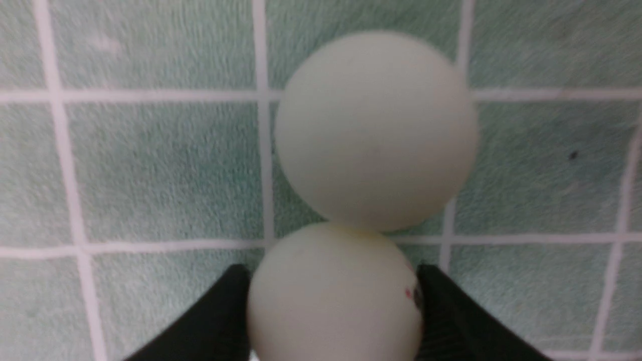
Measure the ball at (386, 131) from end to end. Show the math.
Real span ≈ 4.3 cm
Endpoints: (277, 113), (476, 147)
Apparent span = √((476 − 277)² + (147 − 113)²) = 202 px
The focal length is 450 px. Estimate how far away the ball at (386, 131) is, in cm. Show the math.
Distance = focal length × real span ÷ apparent span = 450 × 4.3 ÷ 202 = 9.6 cm
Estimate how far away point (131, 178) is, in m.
0.116
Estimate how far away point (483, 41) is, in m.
0.112
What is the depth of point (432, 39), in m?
0.111
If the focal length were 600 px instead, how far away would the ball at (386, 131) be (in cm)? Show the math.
Distance = focal length × real span ÷ apparent span = 600 × 4.3 ÷ 202 = 12.8 cm
